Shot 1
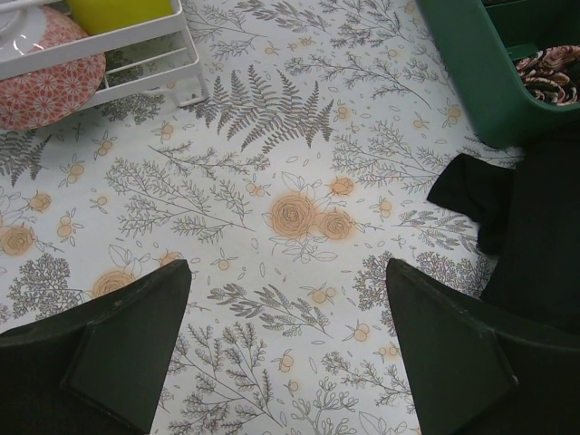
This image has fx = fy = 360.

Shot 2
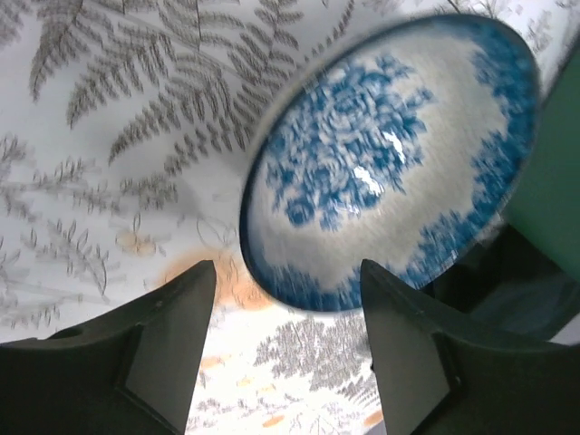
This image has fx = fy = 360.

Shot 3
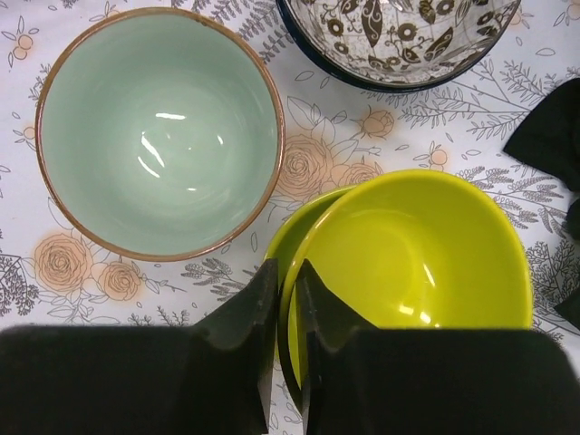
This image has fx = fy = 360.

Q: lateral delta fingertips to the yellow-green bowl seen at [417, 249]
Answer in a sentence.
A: The side-to-side move that centers the gripper on the yellow-green bowl seen at [417, 249] is 0.062 m to the right.
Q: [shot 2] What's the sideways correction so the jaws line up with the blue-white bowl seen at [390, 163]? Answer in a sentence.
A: I need to move sideways to line up with the blue-white bowl seen at [390, 163], and the move is 0.049 m to the right.
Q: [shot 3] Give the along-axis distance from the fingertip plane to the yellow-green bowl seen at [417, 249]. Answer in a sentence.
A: Counting only the direction the gripper points, the yellow-green bowl seen at [417, 249] is ahead of the jaw tips by 0.017 m.
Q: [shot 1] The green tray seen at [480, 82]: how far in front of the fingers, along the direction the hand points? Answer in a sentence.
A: The gripper's remaining advance to be level with the green tray seen at [480, 82] is 0.228 m.
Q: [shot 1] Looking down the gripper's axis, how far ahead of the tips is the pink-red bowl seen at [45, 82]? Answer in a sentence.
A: For the fingertips to be even with the pink-red bowl seen at [45, 82], the arm must advance 0.171 m.
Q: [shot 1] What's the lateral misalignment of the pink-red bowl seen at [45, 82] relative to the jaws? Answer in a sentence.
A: The off-center distance of the pink-red bowl seen at [45, 82] from the gripper centerline is 0.186 m to the left.
